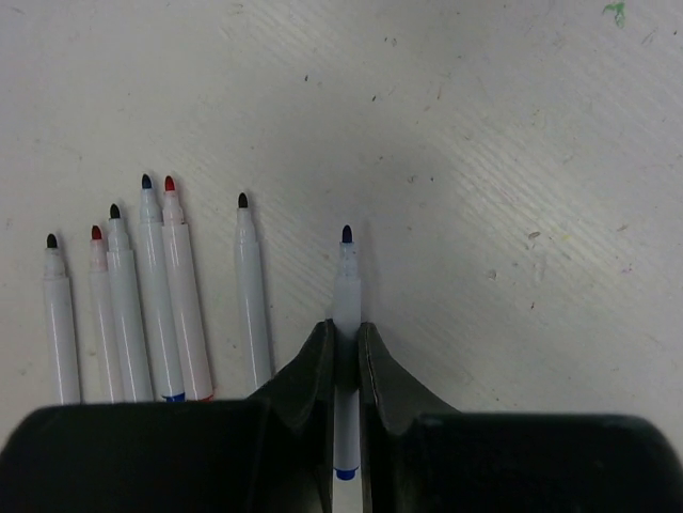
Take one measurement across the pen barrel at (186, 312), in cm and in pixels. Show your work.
Real span ≈ 1.0 cm
Edges: (173, 314), (200, 310)
Span in the image = √((200 − 173)² + (314 − 310)²) = 27 px
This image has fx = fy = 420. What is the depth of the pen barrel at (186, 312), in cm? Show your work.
Depth = focal length × real span / span in the image = 420 × 1.0 / 27 = 15.6 cm
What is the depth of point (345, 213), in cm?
14.6
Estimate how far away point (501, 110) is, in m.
0.13
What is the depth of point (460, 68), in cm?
13.3
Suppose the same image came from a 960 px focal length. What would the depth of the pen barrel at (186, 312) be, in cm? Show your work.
Depth = focal length × real span / span in the image = 960 × 1.0 / 27 = 35.6 cm
